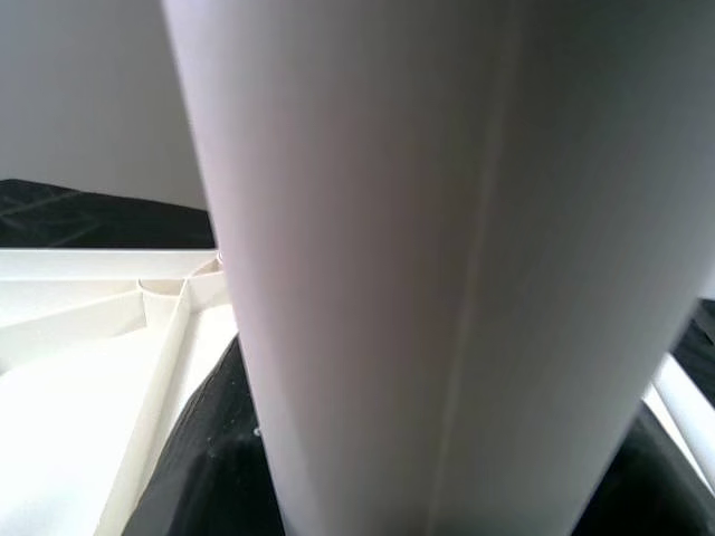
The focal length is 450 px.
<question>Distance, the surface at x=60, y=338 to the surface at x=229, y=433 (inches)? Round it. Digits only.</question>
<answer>13</answer>
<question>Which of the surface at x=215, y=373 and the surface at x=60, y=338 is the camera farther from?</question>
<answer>surface at x=60, y=338</answer>
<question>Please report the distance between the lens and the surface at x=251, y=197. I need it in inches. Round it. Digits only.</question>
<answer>2</answer>
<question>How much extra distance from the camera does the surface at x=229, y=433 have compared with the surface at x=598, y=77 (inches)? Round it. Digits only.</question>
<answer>1</answer>
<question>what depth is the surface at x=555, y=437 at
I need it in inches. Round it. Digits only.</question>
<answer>2</answer>
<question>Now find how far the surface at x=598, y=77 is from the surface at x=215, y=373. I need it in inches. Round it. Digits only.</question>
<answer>2</answer>
